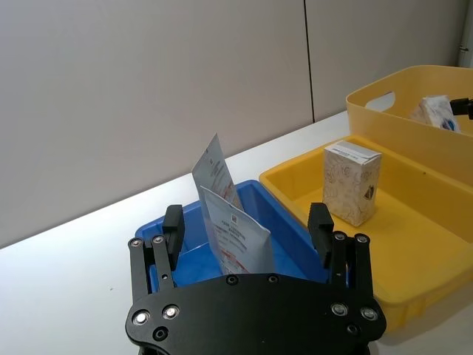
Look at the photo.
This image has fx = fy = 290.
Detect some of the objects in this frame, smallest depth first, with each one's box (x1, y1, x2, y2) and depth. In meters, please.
- yellow plastic bin: [347, 66, 473, 186]; 0.333 m
- patterned cardboard box: [323, 141, 381, 226]; 0.349 m
- blue plastic bin: [135, 180, 327, 291]; 0.349 m
- yellow plastic bin: [259, 136, 473, 331]; 0.364 m

